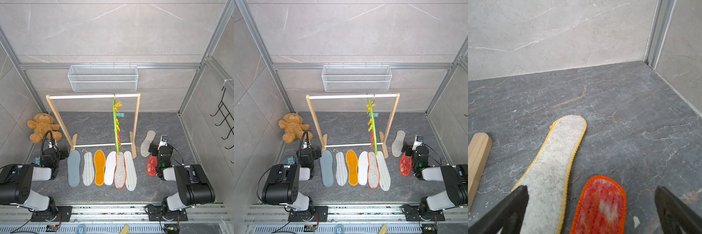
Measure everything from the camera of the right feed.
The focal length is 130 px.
(1) Along the line the hand is pointing, how far ahead of the fingertips does the felt insole @ (553, 162) lie?
A) 21.0 cm
B) 8.0 cm
C) 13.0 cm
D) 4.9 cm
Solution: B) 8.0 cm
(2) Give the lateral move that would center the gripper on the felt insole @ (553, 162).
A) 6.0 cm right
B) 6.0 cm left
Solution: B) 6.0 cm left
